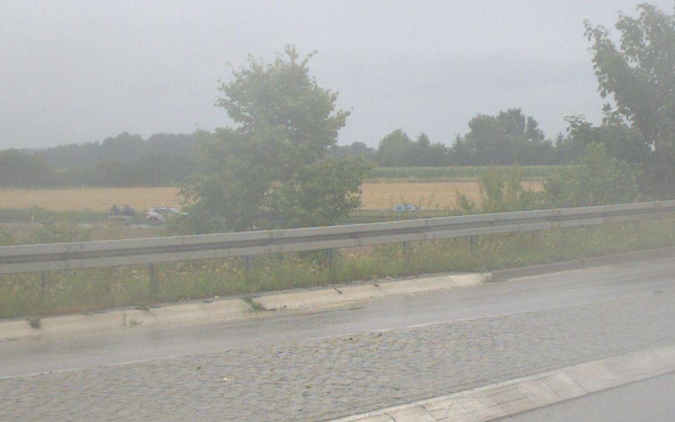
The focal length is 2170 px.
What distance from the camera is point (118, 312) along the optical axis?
24.2 meters

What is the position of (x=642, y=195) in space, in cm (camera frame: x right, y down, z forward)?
(599, -30, 4236)

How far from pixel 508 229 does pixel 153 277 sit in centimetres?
761

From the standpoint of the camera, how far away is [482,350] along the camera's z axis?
1741 cm

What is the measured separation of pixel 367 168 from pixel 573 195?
5.68m

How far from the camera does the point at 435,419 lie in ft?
44.1

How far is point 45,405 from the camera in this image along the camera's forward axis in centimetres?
1357

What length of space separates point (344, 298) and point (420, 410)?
1427 centimetres

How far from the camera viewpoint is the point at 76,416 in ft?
42.6

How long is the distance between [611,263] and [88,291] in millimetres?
11927

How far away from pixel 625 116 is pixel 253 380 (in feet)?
117

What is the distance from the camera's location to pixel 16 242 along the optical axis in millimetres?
26956

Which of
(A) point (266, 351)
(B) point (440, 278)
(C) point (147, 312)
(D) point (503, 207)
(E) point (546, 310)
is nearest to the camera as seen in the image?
(A) point (266, 351)

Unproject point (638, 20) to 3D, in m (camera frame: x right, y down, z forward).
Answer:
(7.09, -4.46, 50.87)

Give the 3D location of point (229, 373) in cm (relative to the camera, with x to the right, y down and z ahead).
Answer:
(-77, 115, 1546)

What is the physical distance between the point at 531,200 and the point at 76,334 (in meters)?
17.5

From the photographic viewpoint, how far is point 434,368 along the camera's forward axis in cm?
1587

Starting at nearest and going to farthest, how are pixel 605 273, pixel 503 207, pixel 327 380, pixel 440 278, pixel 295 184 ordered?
1. pixel 327 380
2. pixel 440 278
3. pixel 605 273
4. pixel 295 184
5. pixel 503 207

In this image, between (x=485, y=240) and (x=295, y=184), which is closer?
(x=485, y=240)

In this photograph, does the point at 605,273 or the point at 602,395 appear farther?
the point at 605,273

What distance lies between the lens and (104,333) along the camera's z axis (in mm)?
22795

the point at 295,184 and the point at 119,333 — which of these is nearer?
the point at 119,333

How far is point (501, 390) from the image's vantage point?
582 inches
